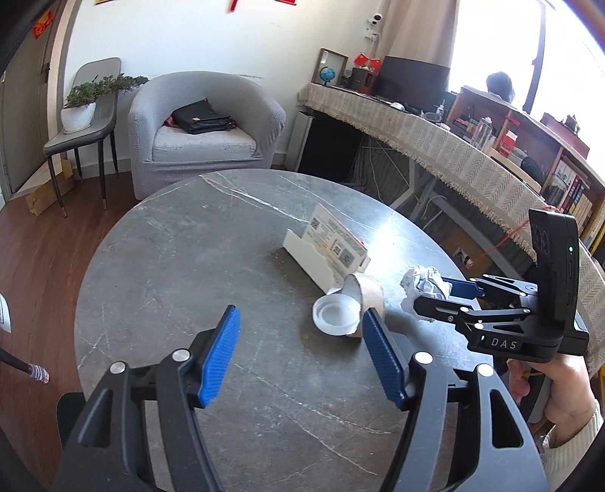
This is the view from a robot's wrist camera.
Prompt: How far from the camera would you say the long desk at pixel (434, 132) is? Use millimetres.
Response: 709 mm.

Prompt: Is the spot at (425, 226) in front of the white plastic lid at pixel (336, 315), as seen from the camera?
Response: Nope.

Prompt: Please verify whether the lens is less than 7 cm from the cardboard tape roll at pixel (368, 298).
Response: Nope.

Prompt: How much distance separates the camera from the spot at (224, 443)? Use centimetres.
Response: 10.0 cm.

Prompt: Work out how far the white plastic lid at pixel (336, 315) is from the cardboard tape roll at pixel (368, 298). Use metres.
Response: 0.034 m.

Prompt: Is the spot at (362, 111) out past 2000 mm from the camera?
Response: Nope.

